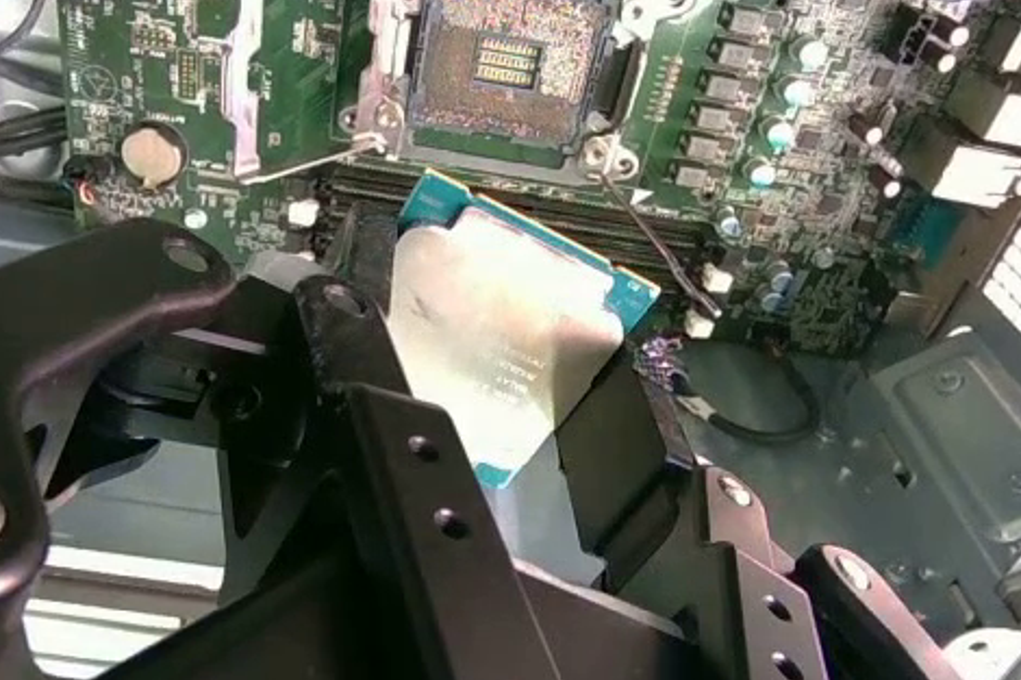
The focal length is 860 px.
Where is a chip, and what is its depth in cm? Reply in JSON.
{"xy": [509, 57], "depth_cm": 27.2}
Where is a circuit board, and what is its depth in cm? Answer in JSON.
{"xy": [305, 24], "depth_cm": 27.0}
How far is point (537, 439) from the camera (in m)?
0.150
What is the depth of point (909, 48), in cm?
26.5
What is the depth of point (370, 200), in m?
0.303
